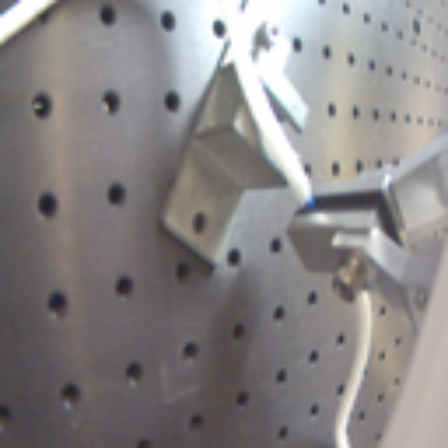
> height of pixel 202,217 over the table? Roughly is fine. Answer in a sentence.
It's 0 centimetres up.
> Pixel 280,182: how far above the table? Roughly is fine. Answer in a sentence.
It's 3 centimetres up.
